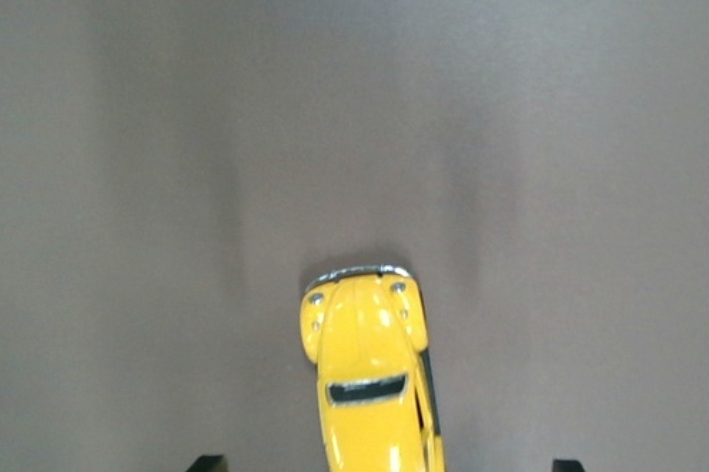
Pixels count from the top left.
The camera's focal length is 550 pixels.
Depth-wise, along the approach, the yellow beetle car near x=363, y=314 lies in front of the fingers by 37mm.
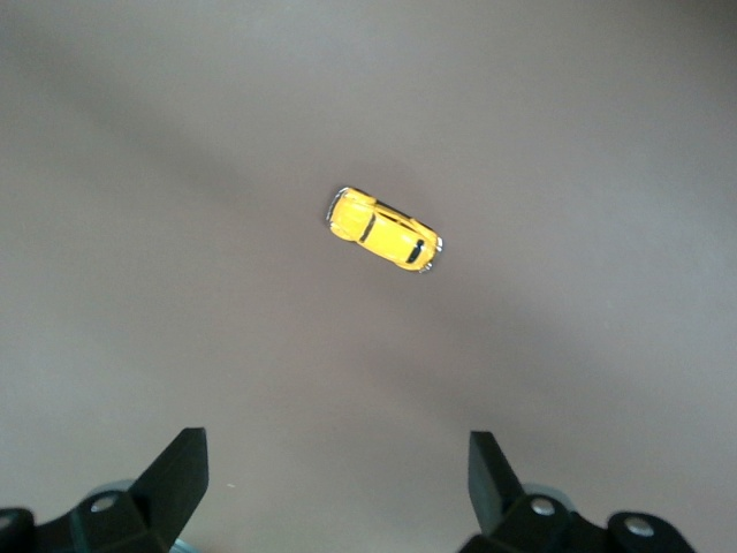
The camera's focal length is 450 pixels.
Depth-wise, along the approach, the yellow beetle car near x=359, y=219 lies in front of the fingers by 255mm.
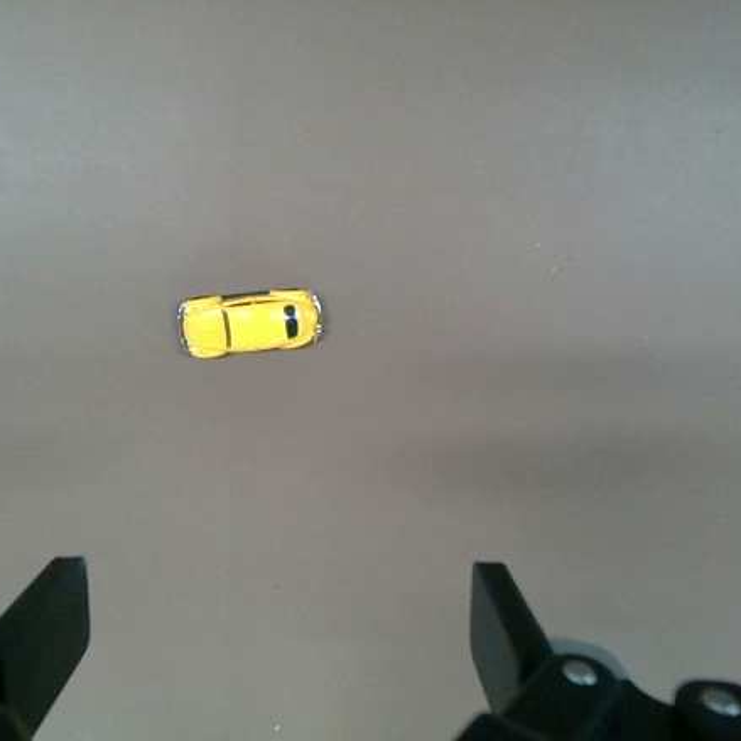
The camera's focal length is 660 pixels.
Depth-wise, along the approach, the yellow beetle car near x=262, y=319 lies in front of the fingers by 336mm.
